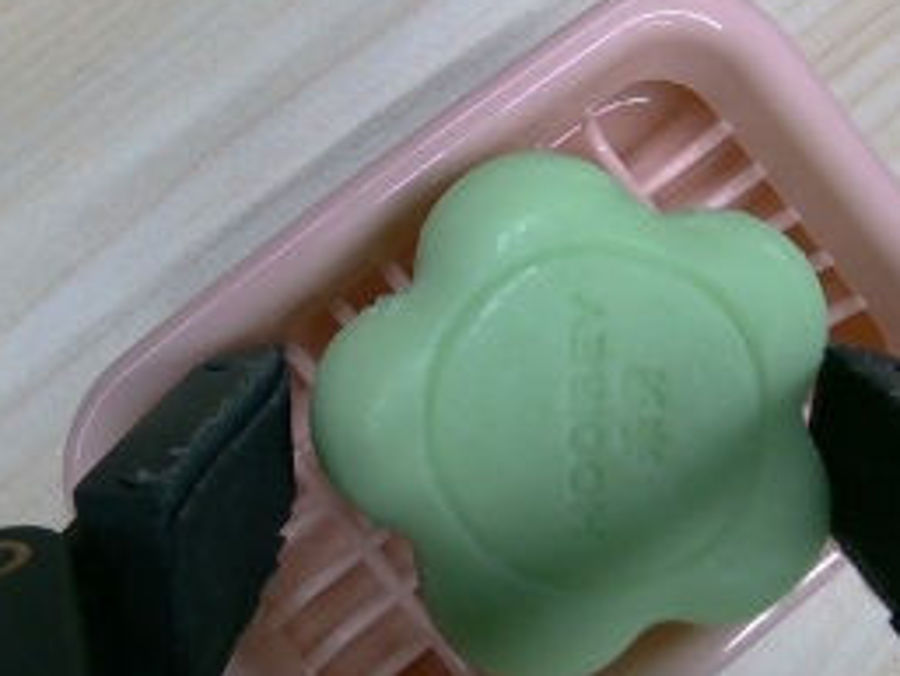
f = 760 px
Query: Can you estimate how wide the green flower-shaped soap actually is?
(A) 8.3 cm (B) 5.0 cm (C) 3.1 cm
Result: (B)
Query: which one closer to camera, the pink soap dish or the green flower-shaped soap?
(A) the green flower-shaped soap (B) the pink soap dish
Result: (A)
